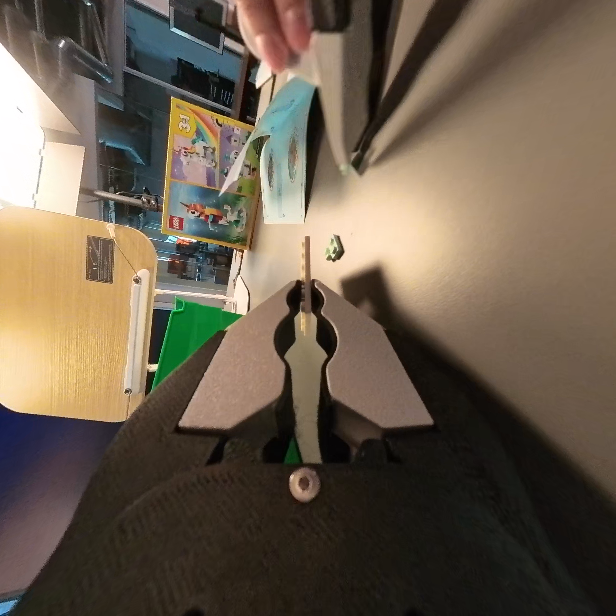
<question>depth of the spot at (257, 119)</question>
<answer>Around 560 millimetres.</answer>
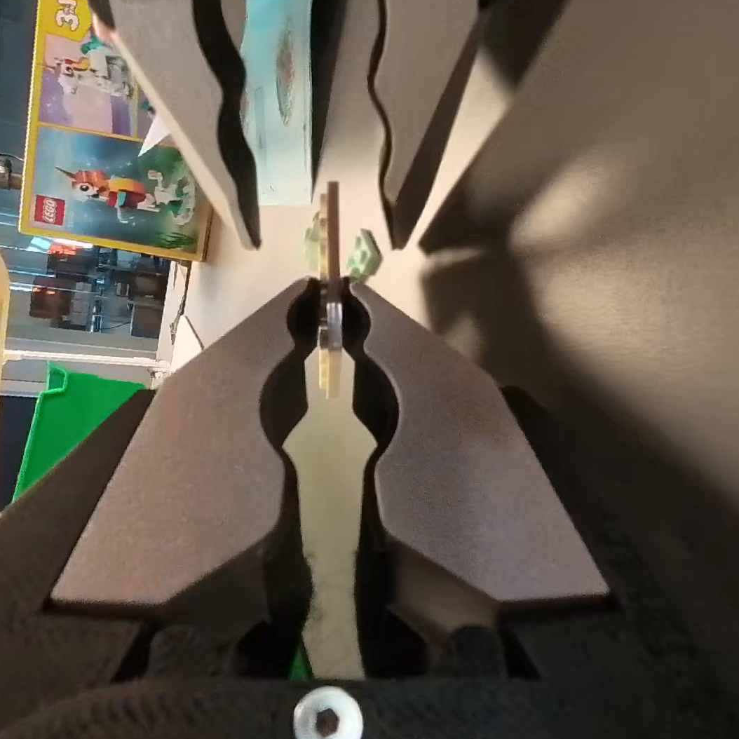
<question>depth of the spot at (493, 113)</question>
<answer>Around 135 millimetres.</answer>
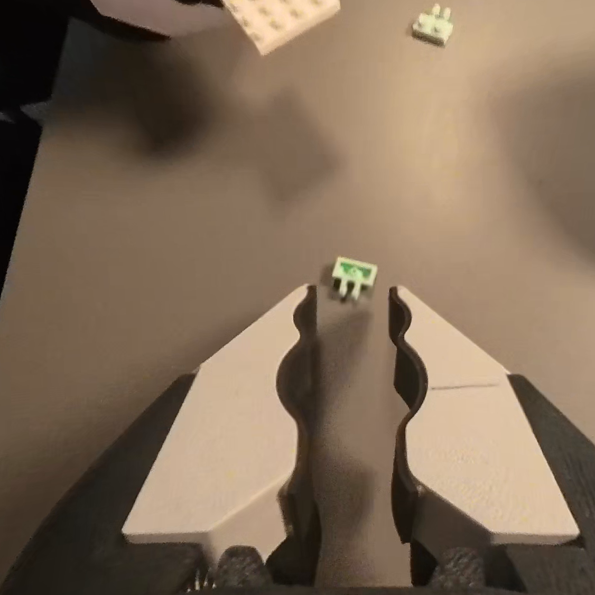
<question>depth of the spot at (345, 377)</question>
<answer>Around 158 millimetres.</answer>
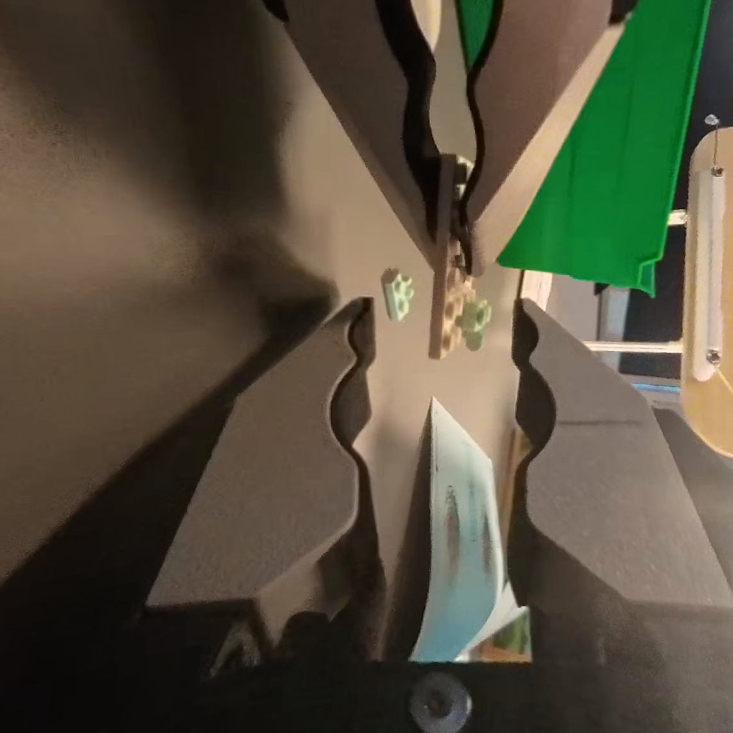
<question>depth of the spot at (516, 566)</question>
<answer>Around 78 millimetres.</answer>
